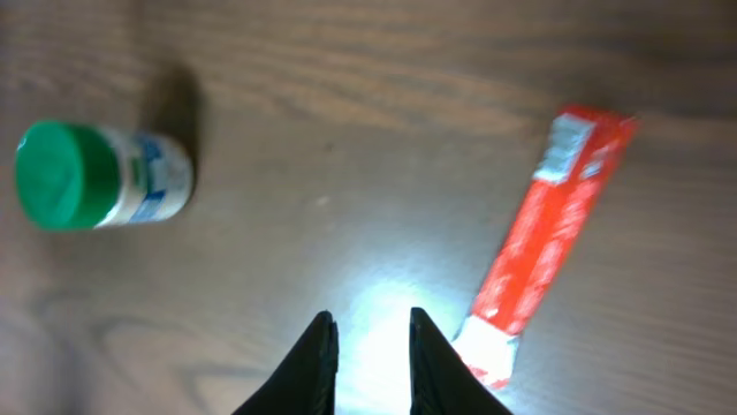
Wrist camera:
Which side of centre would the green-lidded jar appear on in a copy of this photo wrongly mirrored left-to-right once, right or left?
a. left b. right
b
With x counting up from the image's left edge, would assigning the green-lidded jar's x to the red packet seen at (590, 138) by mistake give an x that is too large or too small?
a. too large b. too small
b
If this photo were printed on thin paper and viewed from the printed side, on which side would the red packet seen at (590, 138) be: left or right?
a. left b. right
b
